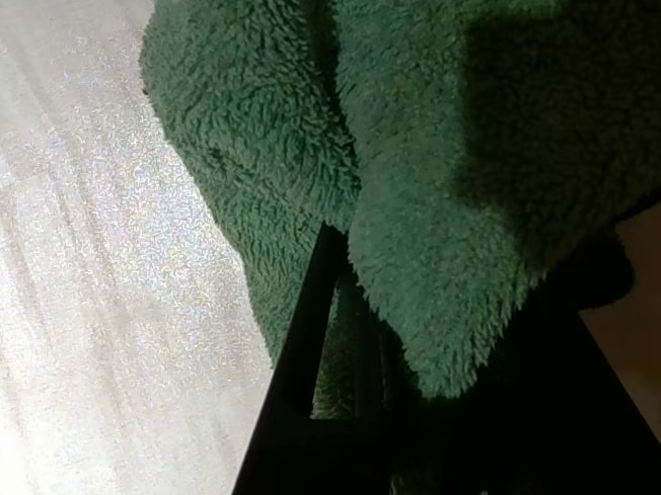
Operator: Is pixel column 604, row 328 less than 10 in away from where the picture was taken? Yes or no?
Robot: Yes.
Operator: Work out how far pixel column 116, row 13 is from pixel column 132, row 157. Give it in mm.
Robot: 49 mm.
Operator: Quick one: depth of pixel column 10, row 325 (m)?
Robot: 0.25 m.
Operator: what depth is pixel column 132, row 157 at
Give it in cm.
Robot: 23 cm.
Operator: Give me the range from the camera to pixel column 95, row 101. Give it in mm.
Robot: 231 mm.
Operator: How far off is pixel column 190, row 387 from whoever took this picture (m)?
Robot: 0.24 m.
